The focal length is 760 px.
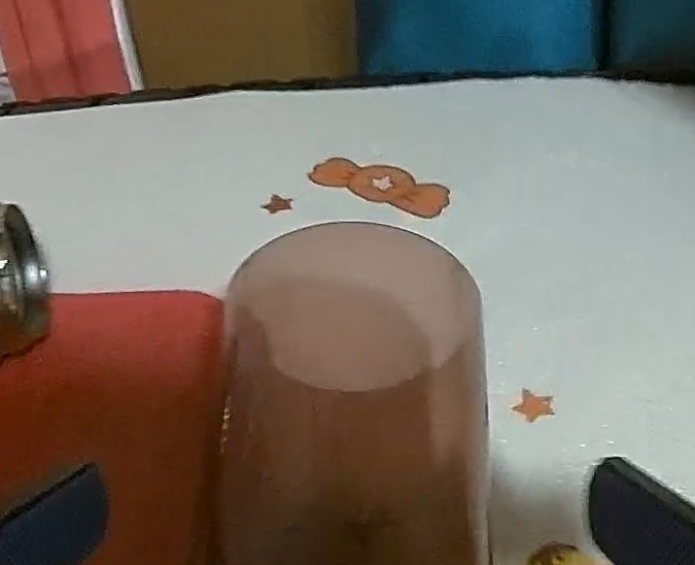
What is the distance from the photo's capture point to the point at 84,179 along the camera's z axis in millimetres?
332

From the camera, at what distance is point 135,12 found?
0.57 meters

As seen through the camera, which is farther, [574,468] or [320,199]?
[320,199]

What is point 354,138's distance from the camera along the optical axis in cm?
33.8

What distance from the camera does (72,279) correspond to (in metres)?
0.28

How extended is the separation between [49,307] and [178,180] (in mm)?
91

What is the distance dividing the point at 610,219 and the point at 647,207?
1.8 cm

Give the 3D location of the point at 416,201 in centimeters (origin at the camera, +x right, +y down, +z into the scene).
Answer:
(2.7, -3.1, 29.8)

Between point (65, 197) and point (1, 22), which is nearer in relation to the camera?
point (65, 197)

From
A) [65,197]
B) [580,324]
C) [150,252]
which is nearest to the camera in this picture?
[580,324]

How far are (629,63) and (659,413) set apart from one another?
21.7 cm

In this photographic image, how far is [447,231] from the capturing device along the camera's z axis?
11.15 inches

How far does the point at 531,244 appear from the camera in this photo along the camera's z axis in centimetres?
27.4

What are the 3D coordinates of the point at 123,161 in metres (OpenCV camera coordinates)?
(-0.104, -0.056, 0.342)

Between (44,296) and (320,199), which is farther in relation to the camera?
(320,199)

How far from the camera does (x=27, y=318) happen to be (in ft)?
0.77

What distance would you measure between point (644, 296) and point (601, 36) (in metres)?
0.18

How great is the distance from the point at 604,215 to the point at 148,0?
16.19 inches

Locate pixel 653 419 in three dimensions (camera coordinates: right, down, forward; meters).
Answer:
(0.091, 0.040, 0.213)

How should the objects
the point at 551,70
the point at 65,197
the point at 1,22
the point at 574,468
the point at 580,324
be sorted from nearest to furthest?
the point at 574,468
the point at 580,324
the point at 65,197
the point at 551,70
the point at 1,22

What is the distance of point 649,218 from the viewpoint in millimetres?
281

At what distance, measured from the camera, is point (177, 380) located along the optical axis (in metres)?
0.24

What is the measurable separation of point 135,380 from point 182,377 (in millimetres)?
16
